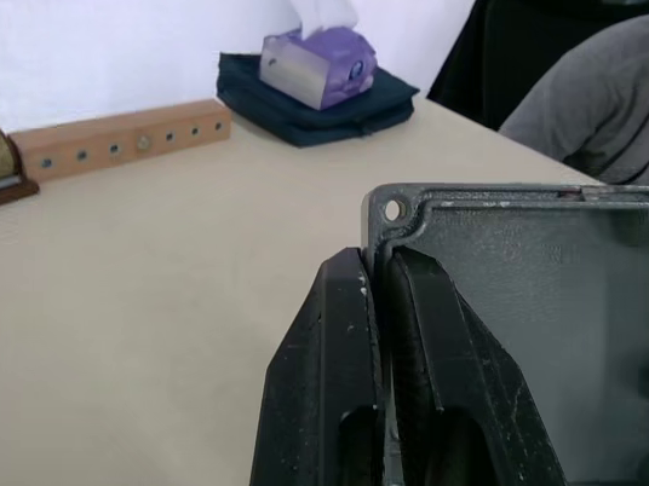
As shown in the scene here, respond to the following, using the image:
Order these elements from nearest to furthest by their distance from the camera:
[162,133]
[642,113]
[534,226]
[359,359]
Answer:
[359,359], [534,226], [162,133], [642,113]

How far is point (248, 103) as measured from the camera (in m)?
0.56

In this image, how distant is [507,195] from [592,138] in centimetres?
84.2

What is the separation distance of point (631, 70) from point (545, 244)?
817 millimetres

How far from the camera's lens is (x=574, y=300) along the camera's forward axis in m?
0.11

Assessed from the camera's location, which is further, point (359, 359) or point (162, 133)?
point (162, 133)

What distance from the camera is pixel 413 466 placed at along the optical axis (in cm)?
6.3

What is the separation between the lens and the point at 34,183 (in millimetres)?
399

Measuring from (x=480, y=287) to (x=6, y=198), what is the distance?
39.8 cm

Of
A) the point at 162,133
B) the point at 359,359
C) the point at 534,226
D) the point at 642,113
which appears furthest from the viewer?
the point at 642,113

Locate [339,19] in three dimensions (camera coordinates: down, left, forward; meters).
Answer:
(-0.280, -0.019, 0.587)

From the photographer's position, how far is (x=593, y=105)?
0.78 meters

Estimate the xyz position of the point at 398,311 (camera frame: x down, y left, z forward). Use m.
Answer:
(0.011, -0.012, 0.075)

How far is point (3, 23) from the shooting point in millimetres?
590

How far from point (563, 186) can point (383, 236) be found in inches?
1.52

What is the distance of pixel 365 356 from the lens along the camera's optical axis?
6.4cm

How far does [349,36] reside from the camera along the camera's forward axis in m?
0.58

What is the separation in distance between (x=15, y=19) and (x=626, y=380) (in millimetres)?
746

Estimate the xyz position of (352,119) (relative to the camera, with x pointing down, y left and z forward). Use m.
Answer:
(-0.153, -0.035, 0.583)

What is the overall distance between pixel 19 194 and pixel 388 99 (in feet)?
1.42

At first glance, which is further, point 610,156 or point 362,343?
point 610,156

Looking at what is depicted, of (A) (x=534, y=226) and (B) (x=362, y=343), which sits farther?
(A) (x=534, y=226)

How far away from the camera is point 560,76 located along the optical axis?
80.6 centimetres
